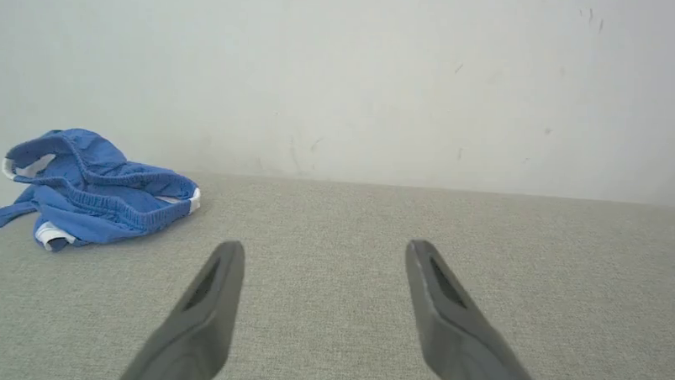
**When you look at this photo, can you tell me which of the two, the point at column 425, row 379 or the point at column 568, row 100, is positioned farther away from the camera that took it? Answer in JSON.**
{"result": "point at column 568, row 100"}

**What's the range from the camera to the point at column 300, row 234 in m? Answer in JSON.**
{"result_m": 0.395}

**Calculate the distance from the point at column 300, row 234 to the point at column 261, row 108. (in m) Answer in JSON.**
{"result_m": 0.307}

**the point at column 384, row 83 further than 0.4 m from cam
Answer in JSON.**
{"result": true}

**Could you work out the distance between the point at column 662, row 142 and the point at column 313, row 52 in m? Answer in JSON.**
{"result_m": 0.552}

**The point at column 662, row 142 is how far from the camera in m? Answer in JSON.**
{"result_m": 0.629}

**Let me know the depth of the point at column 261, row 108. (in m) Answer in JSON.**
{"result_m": 0.640}

